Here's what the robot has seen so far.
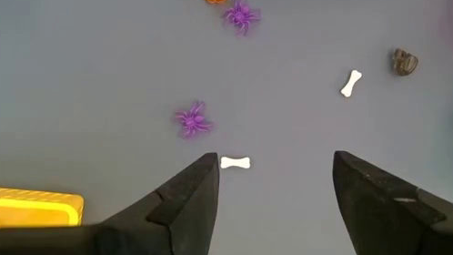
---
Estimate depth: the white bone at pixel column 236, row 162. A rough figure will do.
Approximately 0.25 meters.

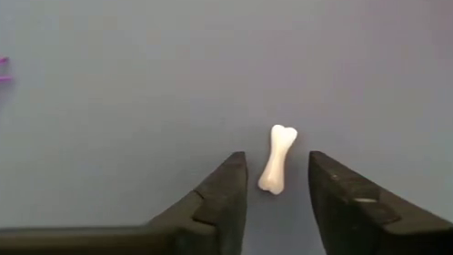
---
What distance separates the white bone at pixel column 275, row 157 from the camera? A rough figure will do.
Approximately 0.11 meters.

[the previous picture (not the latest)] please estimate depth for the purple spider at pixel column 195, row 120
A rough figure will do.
Approximately 0.24 meters.

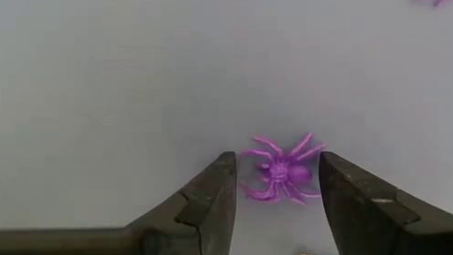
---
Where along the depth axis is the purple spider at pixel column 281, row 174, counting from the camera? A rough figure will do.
Approximately 0.11 meters.

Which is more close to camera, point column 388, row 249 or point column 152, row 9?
Point column 388, row 249.

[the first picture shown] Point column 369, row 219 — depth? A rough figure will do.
Approximately 0.08 meters.

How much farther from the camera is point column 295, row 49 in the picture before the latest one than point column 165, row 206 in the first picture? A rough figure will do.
0.05 meters.

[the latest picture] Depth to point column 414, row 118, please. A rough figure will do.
Approximately 0.11 meters.

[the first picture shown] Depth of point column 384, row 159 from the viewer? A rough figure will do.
Approximately 0.27 meters.

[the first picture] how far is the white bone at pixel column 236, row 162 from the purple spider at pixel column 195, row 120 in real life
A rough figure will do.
Approximately 0.05 meters.

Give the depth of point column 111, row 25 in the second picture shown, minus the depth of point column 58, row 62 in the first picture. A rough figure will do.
-0.11 meters.

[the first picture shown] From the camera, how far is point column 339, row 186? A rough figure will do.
Approximately 0.10 meters.

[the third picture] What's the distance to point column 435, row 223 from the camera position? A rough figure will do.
Approximately 0.06 meters.

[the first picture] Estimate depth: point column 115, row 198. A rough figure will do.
Approximately 0.24 meters.

